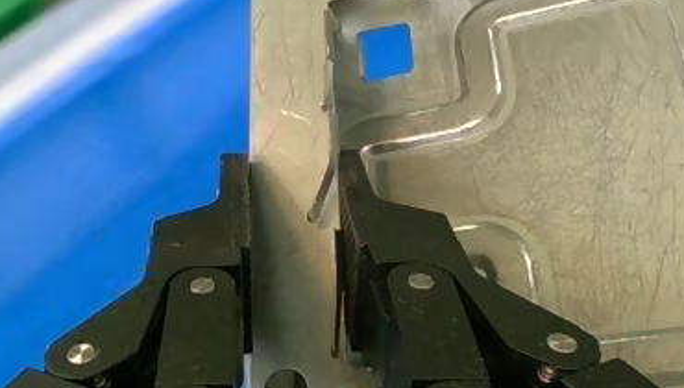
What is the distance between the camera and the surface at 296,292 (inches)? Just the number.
6.2
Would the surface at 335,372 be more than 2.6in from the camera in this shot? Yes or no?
Yes
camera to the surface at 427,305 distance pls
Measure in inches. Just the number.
4.7
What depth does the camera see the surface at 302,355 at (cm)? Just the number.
15.1
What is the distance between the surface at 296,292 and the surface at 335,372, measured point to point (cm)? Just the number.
1.7
